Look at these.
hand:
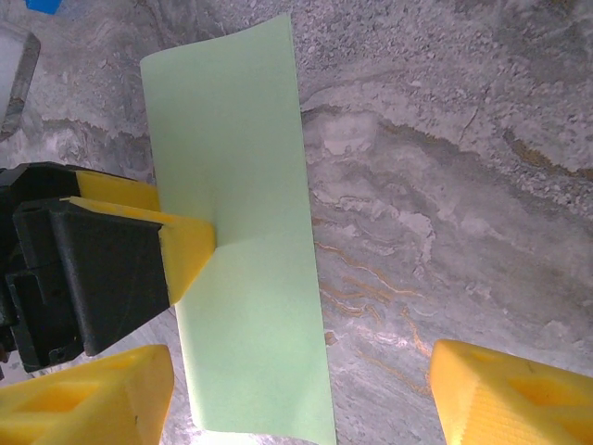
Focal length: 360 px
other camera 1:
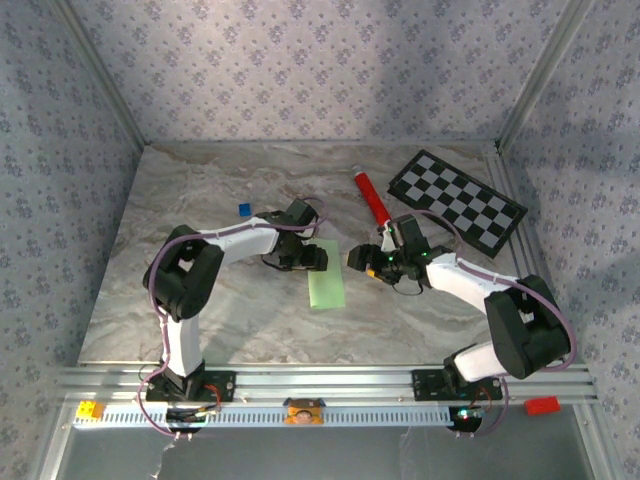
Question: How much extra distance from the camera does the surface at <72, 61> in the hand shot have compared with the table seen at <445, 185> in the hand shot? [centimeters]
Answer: 18.7

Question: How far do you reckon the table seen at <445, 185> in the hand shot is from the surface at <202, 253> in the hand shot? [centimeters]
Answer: 11.0

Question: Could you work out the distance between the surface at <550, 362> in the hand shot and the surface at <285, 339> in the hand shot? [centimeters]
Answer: 11.1

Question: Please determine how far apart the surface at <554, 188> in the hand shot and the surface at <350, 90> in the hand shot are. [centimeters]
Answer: 7.5

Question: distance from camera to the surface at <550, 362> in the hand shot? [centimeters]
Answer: 10.6

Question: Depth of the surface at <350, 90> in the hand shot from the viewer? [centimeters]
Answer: 13.7

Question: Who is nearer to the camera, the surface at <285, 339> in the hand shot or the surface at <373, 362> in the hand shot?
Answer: surface at <373, 362> in the hand shot

